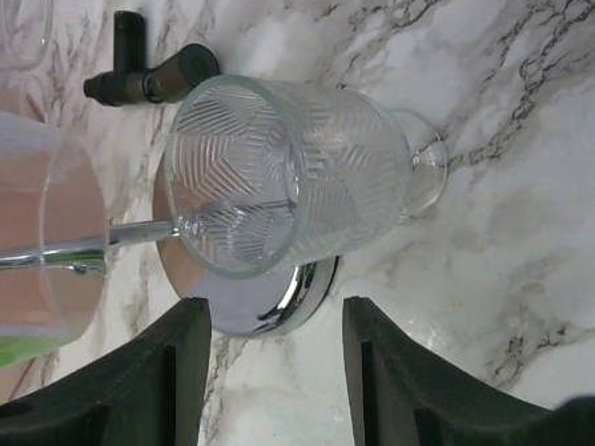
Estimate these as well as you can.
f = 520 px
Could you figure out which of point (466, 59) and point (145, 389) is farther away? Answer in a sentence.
Point (466, 59) sits farther back.
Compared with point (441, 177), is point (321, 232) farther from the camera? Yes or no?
no
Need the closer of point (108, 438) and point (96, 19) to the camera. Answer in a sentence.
It looks like point (108, 438) is nearer.
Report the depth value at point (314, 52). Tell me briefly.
Somewhere near 285mm.
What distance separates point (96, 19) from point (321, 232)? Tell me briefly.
Approximately 339mm.
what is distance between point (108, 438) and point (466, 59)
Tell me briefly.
Straight line: 217mm.
